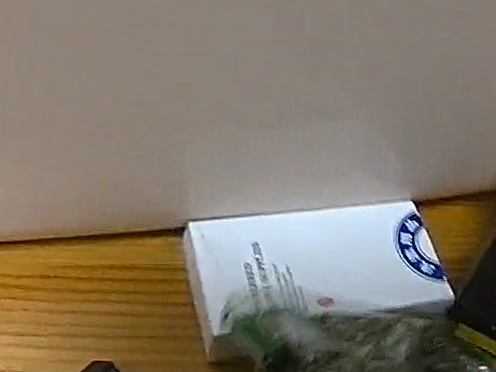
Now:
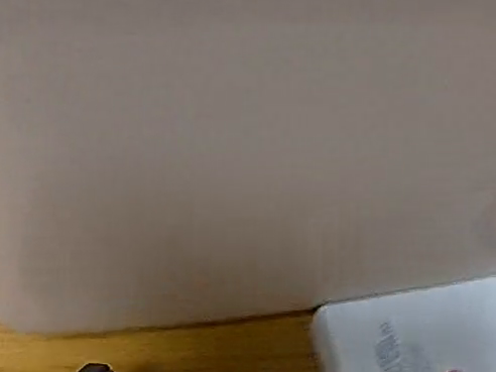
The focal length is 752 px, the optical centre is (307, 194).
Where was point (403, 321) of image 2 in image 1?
[278, 243]
